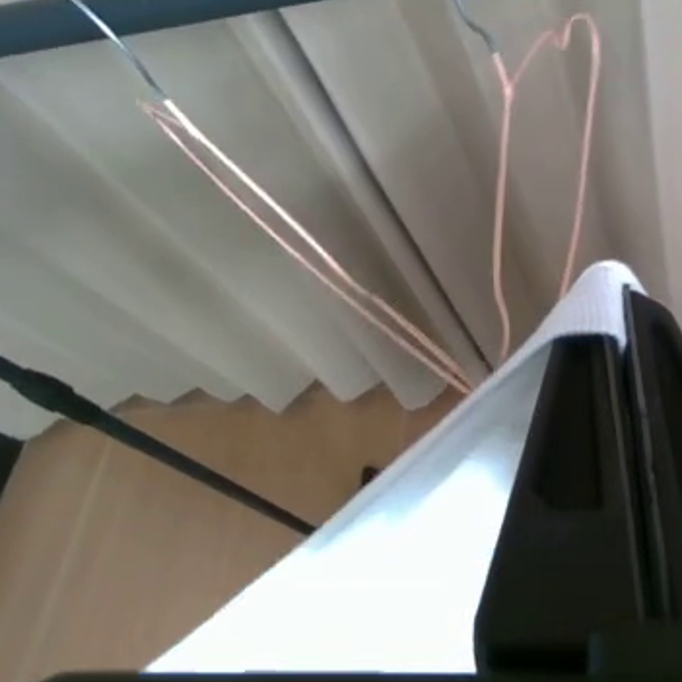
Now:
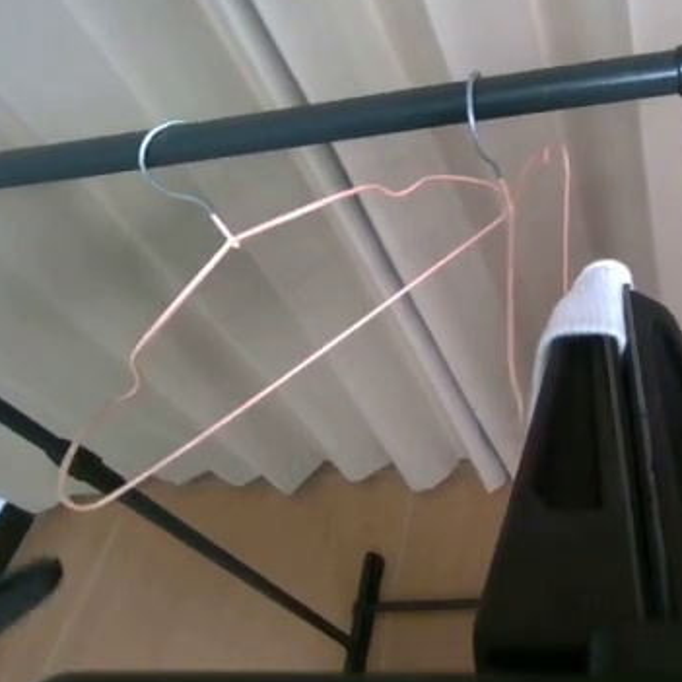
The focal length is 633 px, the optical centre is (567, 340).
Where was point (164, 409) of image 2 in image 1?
[140, 333]
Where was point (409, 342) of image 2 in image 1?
[391, 258]
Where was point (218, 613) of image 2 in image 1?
[220, 532]
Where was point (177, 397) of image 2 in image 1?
[152, 321]
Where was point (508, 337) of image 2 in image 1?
[497, 246]
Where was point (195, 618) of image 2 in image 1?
[197, 538]
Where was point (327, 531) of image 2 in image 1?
[322, 449]
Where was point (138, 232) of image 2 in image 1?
[84, 141]
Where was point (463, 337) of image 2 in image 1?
[450, 247]
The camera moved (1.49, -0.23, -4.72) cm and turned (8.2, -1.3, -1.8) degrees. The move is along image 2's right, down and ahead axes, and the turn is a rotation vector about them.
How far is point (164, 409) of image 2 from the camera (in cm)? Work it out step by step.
Same point in image 1: (140, 333)
Lens distortion: small
Without the rotation = (140, 333) rotated by (-8.2, 1.3, 1.8) degrees = (157, 410)
Parallax in x = 157 - 164 = -7 px, too small to triangulate
Estimated depth ~ 136.0 cm
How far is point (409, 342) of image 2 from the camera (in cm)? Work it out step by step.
Same point in image 1: (391, 258)
Lens distortion: small
Without the rotation = (391, 258) rotated by (-8.2, 1.3, 1.8) degrees = (409, 344)
Parallax in y = 344 - 342 = 2 px, too small to triangulate
Estimated depth ~ 108.0 cm
